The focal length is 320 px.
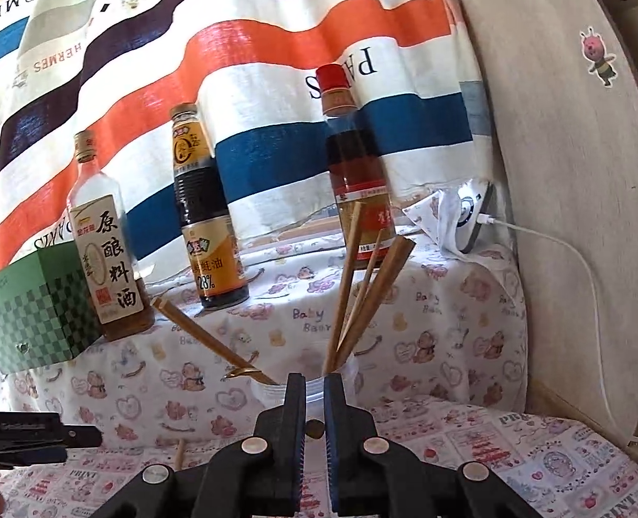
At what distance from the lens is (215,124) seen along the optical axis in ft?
0.99

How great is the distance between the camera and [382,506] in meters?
0.06

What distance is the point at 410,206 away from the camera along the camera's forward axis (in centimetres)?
43.1

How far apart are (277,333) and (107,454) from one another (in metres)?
0.30

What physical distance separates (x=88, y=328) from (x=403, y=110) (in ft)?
1.49

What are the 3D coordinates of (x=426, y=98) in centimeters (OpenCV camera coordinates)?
(13.3, -20.3, 35.0)

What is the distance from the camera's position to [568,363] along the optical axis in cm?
25.1

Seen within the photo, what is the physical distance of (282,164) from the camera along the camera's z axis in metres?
0.32

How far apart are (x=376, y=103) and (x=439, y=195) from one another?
13.5cm

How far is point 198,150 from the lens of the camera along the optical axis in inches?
12.98

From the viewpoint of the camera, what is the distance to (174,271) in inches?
15.36

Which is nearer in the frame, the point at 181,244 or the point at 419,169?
the point at 419,169

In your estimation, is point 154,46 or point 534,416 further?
point 154,46

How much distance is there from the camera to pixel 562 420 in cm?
22.9

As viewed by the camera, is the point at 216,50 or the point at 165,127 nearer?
the point at 216,50

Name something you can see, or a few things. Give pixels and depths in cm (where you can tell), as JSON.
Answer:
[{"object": "dark sauce bottle", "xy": [206, 218], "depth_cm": 33.6}, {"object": "pale board", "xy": [576, 182], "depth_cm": 21.5}, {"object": "white cable", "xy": [575, 251]}]

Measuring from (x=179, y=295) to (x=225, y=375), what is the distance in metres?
0.15

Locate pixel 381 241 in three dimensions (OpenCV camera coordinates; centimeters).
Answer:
(7.1, -2.0, 36.1)
